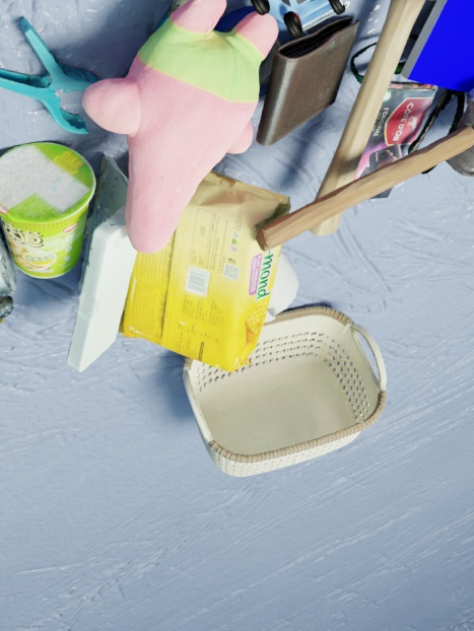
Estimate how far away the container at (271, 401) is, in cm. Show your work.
Endpoints: (199, 430), (381, 351)
Actual span: about 25.3 cm
Span in pixels = sqrt((381 - 199)^2 + (430 - 351)^2) = 198 px
Focal length: about 930 px
Distance from the camera = focal length * actual span / span in pixels = 930 * 25.3 / 198 = 118.8 cm
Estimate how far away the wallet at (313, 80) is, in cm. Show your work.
Endpoints: (355, 19), (259, 143)
Actual span: about 15.0 cm
Span in pixels = sqrt((355 - 259)^2 + (143 - 19)^2) = 157 px
Distance from the camera = focal length * actual span / span in pixels = 930 * 15.0 / 157 = 88.9 cm
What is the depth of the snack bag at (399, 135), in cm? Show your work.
Endpoints: (410, 81), (360, 177)
Actual span: about 11.9 cm
Span in pixels = sqrt((410 - 360)^2 + (177 - 81)^2) = 108 px
Distance from the camera = focal length * actual span / span in pixels = 930 * 11.9 / 108 = 102.5 cm
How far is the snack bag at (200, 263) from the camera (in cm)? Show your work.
Endpoints: (238, 180), (180, 355)
Actual span: about 19.1 cm
Span in pixels = sqrt((238 - 180)^2 + (355 - 180)^2) = 184 px
Distance from the camera = focal length * actual span / span in pixels = 930 * 19.1 / 184 = 96.5 cm
